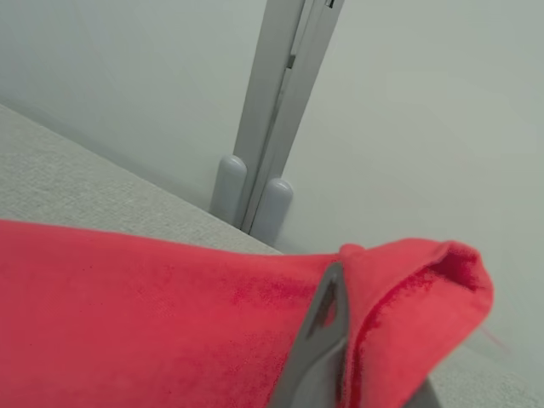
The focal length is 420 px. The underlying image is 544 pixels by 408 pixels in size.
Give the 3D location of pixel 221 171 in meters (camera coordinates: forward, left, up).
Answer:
(0.622, 0.070, 0.045)

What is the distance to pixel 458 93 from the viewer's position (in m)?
0.444

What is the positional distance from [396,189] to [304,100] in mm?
161

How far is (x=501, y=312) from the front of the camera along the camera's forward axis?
1.828 ft

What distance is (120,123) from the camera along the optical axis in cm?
65.6

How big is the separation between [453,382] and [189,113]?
47.2 centimetres

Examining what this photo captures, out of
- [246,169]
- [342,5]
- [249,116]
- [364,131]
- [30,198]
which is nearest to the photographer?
[30,198]

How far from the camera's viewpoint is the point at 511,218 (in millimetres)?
486

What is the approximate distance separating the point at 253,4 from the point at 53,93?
1.167ft

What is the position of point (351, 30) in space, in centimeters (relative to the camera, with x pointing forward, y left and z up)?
(46.1, -8.6, 18.7)

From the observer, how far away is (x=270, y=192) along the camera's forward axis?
616 millimetres

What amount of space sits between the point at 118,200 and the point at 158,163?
13.90 inches

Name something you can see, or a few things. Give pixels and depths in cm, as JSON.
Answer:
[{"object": "gray metal post", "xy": [287, 71], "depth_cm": 51.8}]

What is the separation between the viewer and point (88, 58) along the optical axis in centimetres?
62.0

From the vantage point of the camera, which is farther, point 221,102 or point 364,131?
point 221,102

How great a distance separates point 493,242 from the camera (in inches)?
20.13

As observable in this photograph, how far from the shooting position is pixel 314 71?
502 millimetres

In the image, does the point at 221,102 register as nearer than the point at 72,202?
No
